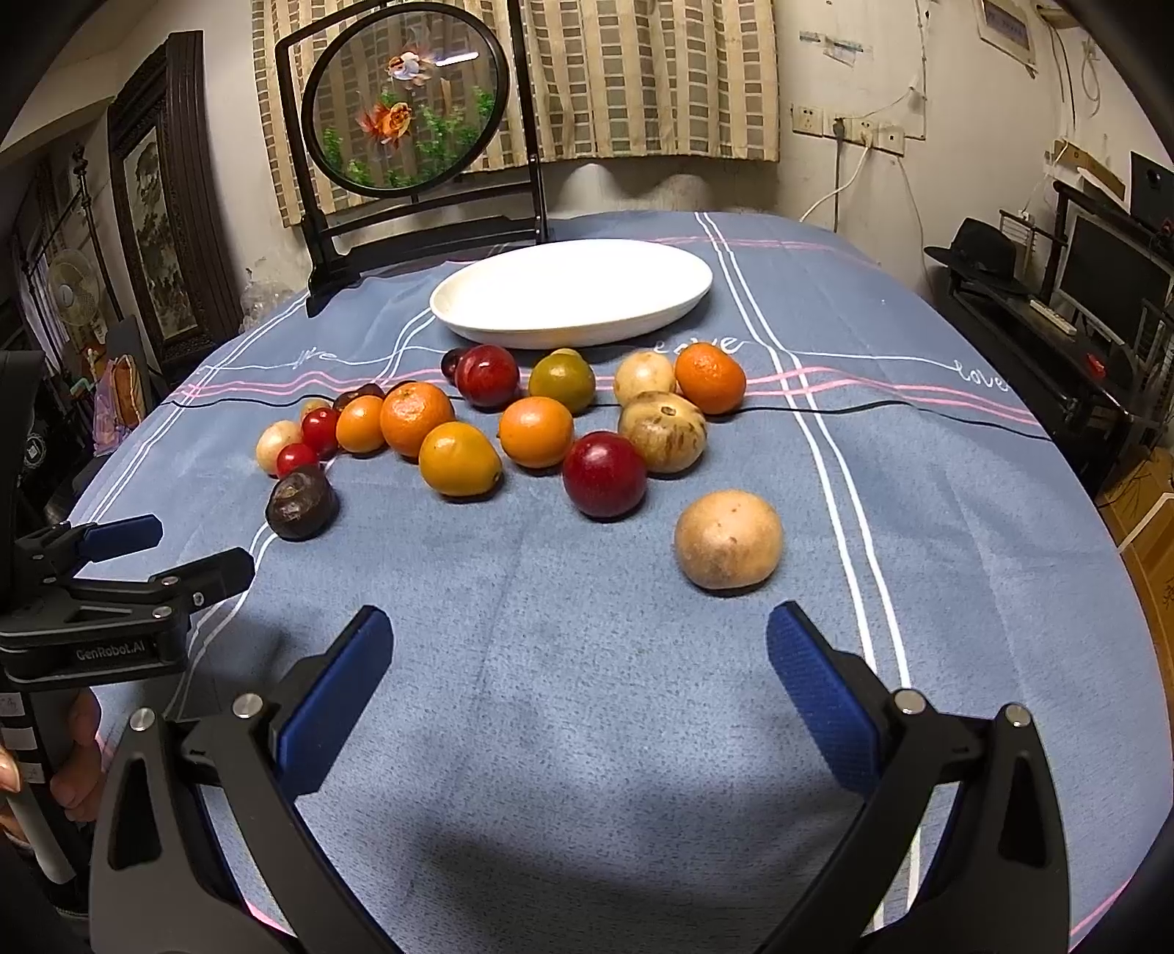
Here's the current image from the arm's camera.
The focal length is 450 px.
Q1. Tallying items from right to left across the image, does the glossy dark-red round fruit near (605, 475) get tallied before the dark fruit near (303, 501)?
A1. Yes.

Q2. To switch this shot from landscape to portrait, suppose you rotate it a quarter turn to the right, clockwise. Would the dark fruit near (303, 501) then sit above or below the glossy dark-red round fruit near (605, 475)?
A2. Above.

